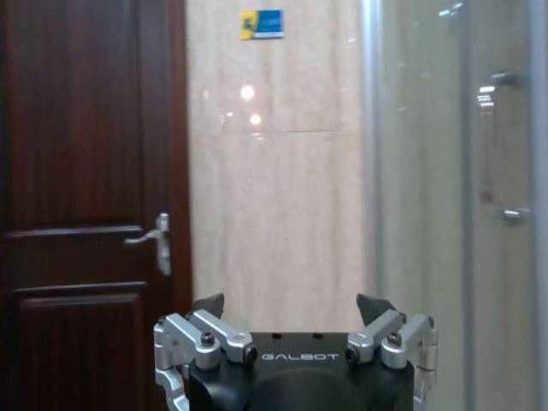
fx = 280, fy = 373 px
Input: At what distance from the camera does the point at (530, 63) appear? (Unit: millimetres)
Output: about 370 mm
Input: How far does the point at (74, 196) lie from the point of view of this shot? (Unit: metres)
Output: about 0.910 m
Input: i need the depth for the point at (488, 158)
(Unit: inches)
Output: about 15.7 in
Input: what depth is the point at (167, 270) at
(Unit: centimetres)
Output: about 91.2 cm
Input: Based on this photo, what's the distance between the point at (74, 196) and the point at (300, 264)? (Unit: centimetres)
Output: about 75.1 cm
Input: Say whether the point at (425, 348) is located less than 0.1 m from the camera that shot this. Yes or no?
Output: no
